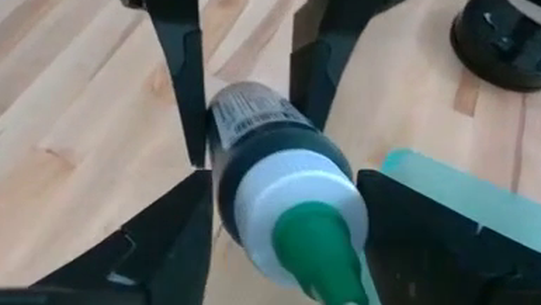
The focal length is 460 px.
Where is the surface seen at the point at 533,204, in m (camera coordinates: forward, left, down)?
(0.350, -0.195, 0.038)

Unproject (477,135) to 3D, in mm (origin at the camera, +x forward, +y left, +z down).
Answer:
(455, -202, -17)

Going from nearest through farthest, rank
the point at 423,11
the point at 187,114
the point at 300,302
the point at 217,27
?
the point at 187,114 → the point at 300,302 → the point at 217,27 → the point at 423,11

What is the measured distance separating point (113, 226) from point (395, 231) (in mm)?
312

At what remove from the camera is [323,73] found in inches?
6.54

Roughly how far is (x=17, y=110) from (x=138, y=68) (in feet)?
0.380

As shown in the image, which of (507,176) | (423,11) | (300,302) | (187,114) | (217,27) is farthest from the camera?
(423,11)

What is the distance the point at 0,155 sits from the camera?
379mm

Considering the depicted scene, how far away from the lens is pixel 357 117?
449 mm

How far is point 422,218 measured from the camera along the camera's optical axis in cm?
8.3

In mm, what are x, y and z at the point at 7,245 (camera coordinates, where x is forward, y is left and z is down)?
(344, 200, 70)

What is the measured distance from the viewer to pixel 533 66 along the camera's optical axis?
0.477 meters

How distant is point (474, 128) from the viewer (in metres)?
0.459

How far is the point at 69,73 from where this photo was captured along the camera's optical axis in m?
0.430

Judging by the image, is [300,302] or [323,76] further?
[300,302]

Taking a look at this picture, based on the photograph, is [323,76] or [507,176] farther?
[507,176]

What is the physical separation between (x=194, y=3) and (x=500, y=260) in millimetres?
120

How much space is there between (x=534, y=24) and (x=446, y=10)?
0.095 metres

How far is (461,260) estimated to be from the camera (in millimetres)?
70

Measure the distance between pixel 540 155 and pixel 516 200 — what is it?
0.132m

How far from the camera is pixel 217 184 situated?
0.112 m

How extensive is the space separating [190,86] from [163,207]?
80 mm

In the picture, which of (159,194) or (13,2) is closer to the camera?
(159,194)
